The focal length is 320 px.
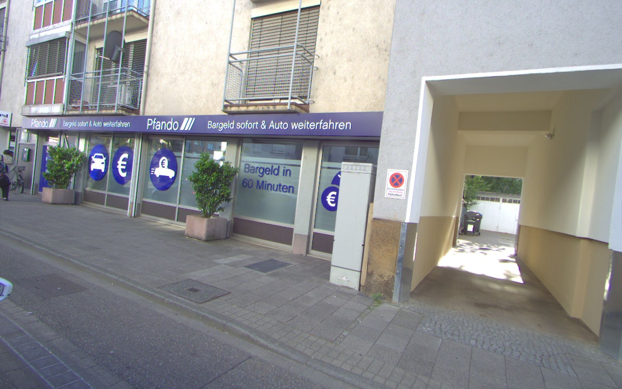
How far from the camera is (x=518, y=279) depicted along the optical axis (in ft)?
24.3

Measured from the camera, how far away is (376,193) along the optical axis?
5.06m

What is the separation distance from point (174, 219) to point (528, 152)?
42.7 feet

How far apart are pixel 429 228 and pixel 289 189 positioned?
309 cm

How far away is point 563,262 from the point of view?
585 centimetres

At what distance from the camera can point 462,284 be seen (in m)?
6.31

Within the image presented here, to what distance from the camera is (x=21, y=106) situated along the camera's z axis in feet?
44.5

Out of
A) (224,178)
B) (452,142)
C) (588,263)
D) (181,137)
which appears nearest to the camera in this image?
(588,263)

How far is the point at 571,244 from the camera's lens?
5484 millimetres

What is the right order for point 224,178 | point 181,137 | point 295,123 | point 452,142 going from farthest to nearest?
1. point 181,137
2. point 452,142
3. point 224,178
4. point 295,123

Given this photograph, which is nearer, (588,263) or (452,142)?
(588,263)

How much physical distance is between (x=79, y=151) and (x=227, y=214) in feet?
22.9

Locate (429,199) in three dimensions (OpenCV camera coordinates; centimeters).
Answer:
(215, -7, 587)

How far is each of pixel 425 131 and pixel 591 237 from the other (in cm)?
293

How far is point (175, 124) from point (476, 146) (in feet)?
38.1

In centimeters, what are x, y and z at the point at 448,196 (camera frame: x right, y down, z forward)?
(379, -19, 889)

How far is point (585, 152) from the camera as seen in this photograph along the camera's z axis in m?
5.03

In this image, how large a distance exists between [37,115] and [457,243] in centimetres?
1697

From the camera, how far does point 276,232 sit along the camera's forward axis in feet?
24.2

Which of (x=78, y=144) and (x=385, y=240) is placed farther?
(x=78, y=144)

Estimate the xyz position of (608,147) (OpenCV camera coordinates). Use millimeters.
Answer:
(4139, -742, 4467)

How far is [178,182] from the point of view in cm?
890

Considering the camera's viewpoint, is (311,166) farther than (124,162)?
No
